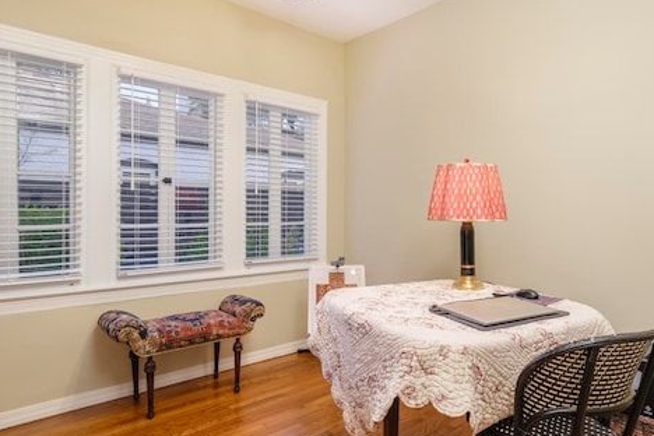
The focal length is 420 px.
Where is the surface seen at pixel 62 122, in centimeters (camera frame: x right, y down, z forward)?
(-160, -58, 274)

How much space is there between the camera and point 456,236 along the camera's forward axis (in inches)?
118

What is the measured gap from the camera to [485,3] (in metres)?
2.80

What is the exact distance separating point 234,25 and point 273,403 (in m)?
2.78

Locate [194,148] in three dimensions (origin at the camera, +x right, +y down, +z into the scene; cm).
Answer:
(-97, -51, 325)

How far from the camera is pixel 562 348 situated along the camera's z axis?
1062mm

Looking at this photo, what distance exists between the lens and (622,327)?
83.7 inches

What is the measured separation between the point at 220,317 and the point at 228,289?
0.46m

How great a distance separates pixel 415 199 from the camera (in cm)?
333

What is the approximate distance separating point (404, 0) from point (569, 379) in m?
2.90

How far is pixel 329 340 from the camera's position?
1.76m

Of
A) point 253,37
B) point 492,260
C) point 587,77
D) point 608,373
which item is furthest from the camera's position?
point 253,37

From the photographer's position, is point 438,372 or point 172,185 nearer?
point 438,372

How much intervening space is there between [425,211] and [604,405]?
7.15ft

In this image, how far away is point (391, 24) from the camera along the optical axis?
352 centimetres

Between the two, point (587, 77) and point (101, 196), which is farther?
point (101, 196)

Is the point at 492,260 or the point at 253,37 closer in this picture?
the point at 492,260

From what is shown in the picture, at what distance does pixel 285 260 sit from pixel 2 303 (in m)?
1.87

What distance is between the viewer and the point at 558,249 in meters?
2.40

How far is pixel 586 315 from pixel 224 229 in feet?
8.40

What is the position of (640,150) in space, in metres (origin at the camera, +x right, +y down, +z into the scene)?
(1.65, -0.36, 2.06)

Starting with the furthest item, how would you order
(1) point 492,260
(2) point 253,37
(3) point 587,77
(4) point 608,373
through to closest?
1. (2) point 253,37
2. (1) point 492,260
3. (3) point 587,77
4. (4) point 608,373

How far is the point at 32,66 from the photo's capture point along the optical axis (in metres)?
2.67
